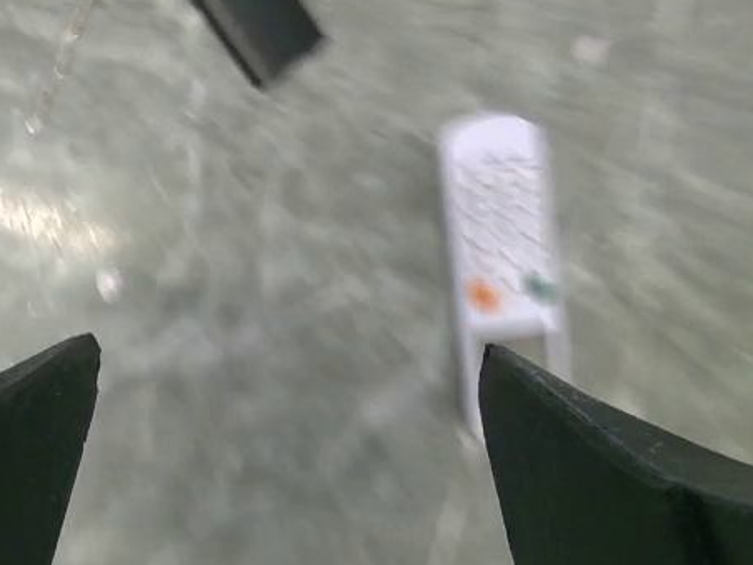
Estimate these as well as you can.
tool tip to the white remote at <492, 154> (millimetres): 171
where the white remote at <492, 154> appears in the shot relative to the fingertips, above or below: above
